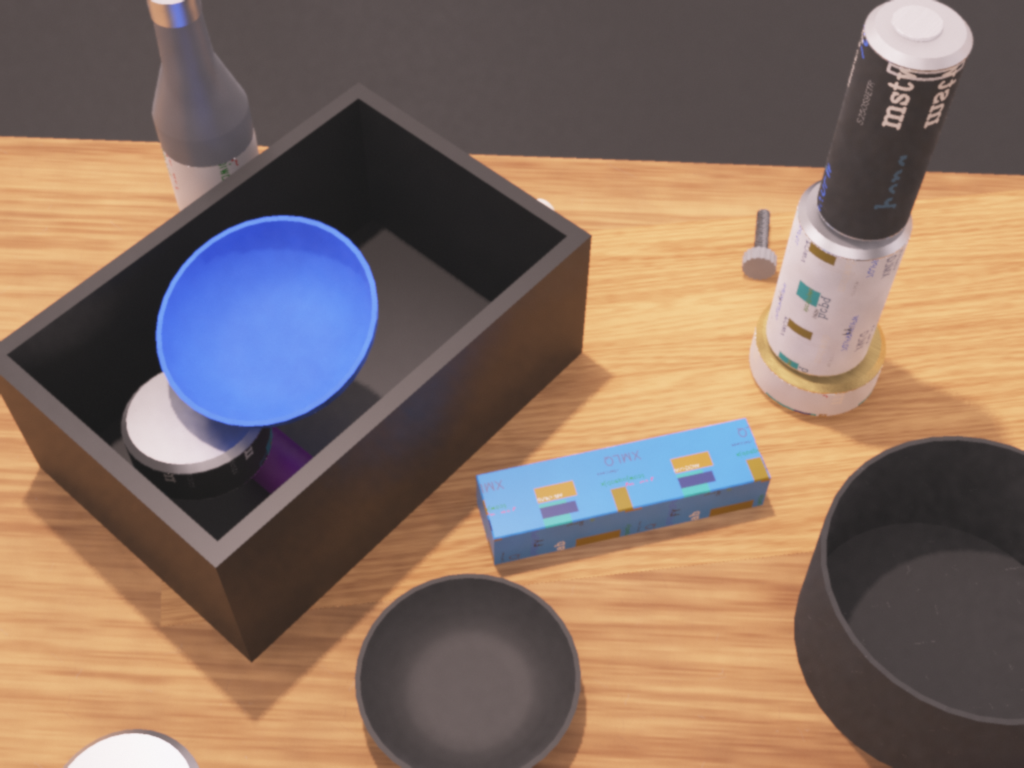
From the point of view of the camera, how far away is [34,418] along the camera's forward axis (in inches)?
30.11

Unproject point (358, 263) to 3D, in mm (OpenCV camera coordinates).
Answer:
(-90, -71, 788)

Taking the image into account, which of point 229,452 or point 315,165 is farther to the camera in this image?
point 315,165

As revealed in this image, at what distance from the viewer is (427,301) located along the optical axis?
0.933 metres

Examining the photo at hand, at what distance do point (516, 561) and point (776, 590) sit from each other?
0.518ft

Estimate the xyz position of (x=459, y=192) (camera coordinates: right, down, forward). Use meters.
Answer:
(-0.034, -0.123, 0.868)

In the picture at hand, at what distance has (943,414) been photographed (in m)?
0.885

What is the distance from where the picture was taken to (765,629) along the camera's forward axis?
2.613 ft

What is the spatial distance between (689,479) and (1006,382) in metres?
0.246

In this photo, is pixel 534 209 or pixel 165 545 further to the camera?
pixel 534 209

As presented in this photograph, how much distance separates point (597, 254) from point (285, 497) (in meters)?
0.347

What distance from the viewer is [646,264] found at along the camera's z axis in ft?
3.139

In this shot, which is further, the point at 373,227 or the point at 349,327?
the point at 373,227

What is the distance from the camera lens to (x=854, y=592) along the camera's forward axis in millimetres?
806

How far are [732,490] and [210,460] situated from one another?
1.020 ft

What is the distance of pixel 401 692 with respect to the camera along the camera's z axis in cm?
76.6

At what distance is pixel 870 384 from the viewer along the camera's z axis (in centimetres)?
86.8
